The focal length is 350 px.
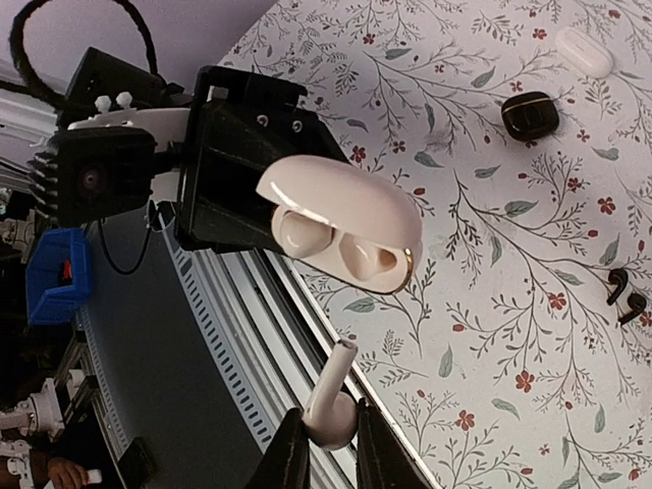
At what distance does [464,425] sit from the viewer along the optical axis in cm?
26.6

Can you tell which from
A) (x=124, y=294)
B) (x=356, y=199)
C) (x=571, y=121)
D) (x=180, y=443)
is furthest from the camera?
(x=124, y=294)

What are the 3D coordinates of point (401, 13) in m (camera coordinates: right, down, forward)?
(0.095, -0.290, 0.368)

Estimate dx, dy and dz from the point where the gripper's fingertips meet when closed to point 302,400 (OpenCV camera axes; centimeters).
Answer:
(-2.9, 11.8, 25.6)

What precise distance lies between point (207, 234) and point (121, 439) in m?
0.631

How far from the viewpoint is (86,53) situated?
0.156 metres

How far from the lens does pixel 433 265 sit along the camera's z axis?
0.307m

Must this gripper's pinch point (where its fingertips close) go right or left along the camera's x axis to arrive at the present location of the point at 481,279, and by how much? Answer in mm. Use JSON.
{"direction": "right", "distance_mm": 134}

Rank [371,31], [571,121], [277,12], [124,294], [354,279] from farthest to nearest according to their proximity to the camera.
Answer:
[124,294]
[277,12]
[371,31]
[571,121]
[354,279]

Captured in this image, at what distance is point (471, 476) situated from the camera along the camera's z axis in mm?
251

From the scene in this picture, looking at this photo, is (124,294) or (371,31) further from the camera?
(124,294)

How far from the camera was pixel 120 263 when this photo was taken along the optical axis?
57.7 cm

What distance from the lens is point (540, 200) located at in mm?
267

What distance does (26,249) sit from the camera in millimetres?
924

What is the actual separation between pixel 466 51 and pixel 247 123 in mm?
305

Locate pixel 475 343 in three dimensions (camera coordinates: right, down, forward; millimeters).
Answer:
(129, 88, 277)

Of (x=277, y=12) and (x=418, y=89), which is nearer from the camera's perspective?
(x=418, y=89)

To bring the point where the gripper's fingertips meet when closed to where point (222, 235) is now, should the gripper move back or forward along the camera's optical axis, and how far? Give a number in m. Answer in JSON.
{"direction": "forward", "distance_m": 0.062}

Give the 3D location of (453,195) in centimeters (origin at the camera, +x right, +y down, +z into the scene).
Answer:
(11.8, -4.5, 30.8)

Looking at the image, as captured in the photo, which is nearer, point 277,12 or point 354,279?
point 354,279

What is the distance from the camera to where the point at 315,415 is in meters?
0.080

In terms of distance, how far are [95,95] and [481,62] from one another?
0.352m

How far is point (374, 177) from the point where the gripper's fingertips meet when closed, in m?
0.072

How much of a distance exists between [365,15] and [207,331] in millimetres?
472

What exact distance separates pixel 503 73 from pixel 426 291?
0.237 m

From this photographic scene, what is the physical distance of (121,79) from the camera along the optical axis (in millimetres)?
174

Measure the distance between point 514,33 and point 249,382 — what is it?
50.4 cm
